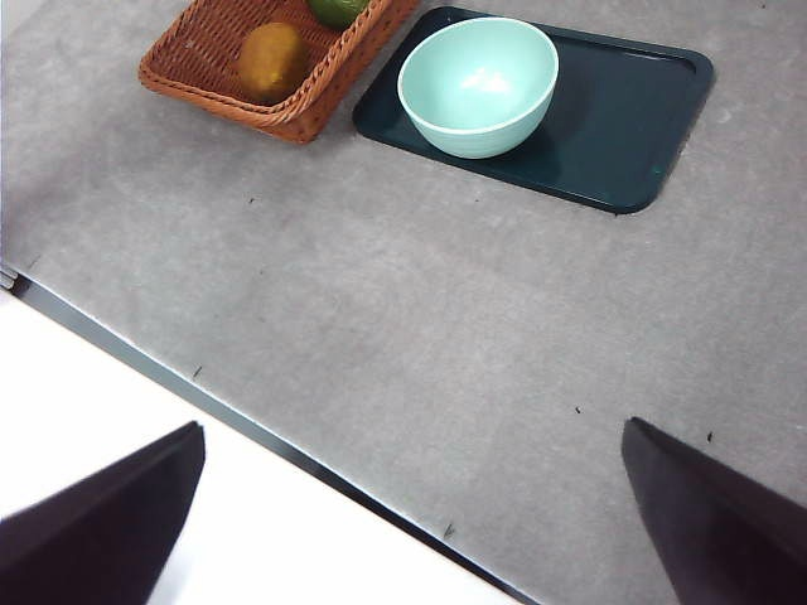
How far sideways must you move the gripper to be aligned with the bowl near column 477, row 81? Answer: 5.3 cm right
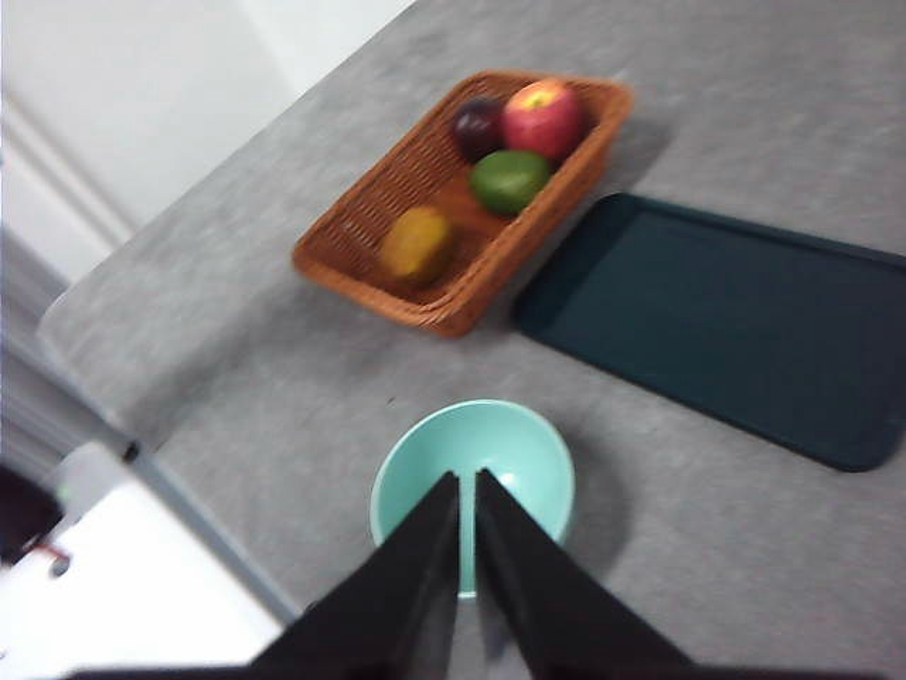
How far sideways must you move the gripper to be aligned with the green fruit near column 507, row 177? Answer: 3.5 cm right
